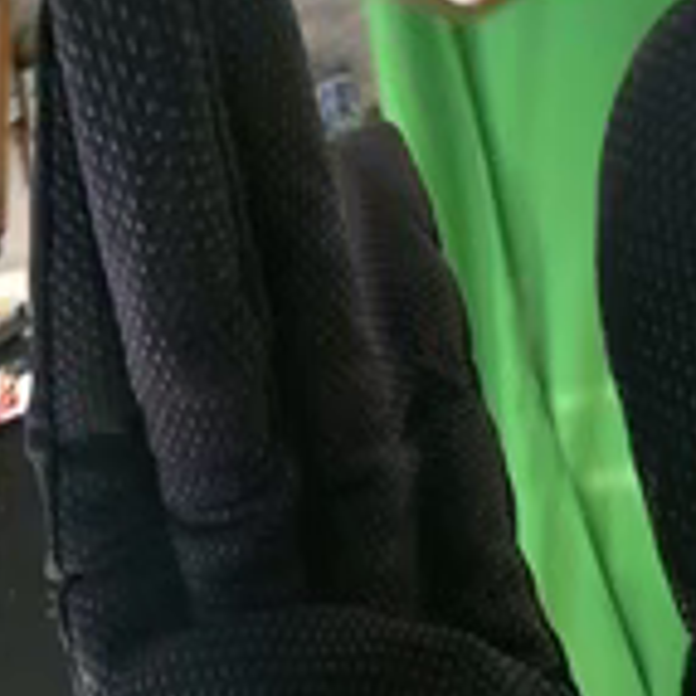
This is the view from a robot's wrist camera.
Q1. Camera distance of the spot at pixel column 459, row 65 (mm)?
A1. 1340 mm

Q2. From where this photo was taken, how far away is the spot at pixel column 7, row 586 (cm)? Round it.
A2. 72 cm

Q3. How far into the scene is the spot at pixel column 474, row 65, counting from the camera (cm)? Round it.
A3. 130 cm

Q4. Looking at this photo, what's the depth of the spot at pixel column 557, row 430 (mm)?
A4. 1235 mm

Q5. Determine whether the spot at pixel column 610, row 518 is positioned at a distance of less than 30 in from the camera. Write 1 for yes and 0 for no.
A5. 0

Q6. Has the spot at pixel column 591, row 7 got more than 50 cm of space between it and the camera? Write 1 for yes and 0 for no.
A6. 1

